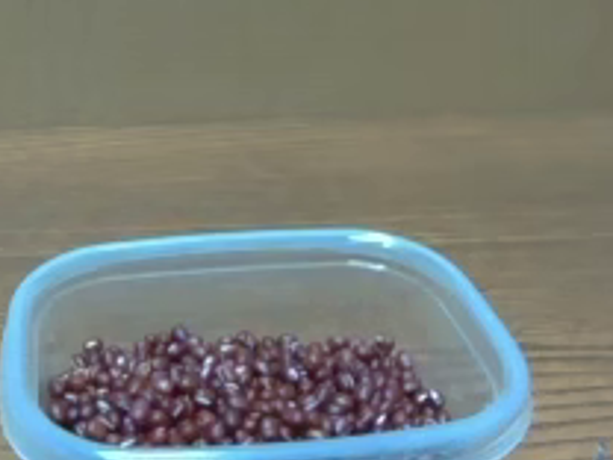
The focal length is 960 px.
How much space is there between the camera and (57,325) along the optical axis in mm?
327

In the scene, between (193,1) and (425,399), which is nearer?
(425,399)

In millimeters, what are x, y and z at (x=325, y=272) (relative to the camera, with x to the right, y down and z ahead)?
(5, 15, 364)

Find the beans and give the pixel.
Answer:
(246, 384)

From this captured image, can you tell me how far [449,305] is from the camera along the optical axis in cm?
34.4

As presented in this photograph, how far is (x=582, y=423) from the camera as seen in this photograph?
401 millimetres

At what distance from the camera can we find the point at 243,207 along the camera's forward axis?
1.743 feet

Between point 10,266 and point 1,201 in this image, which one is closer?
point 10,266

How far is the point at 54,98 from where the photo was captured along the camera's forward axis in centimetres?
59.9

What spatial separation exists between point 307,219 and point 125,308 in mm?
191

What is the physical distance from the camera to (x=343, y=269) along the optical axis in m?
0.36

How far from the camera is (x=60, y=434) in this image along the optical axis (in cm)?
26.0

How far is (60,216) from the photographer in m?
0.51

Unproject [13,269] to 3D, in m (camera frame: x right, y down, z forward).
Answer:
(-0.145, 0.020, 0.459)

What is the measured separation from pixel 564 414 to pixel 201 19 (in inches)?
12.80

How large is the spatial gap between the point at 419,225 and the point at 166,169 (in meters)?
0.15

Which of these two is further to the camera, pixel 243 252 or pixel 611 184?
pixel 611 184

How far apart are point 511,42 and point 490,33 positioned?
16mm
